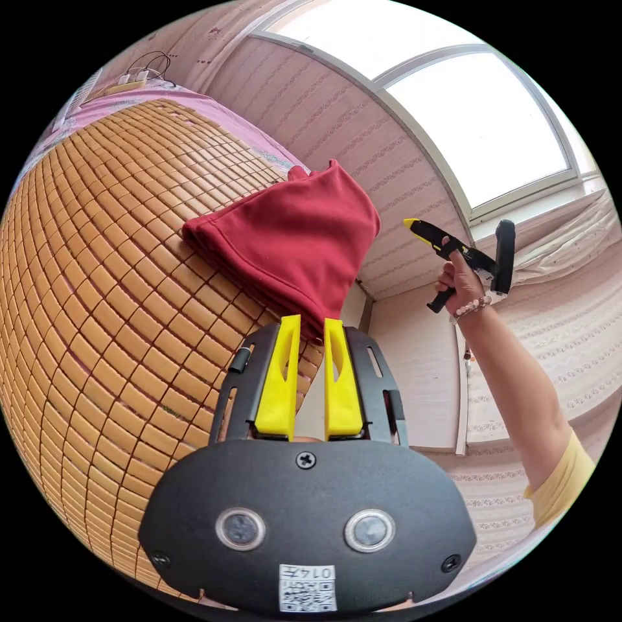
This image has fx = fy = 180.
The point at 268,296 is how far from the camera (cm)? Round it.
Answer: 18
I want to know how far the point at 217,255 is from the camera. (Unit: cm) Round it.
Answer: 15
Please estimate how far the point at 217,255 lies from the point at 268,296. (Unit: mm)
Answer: 64
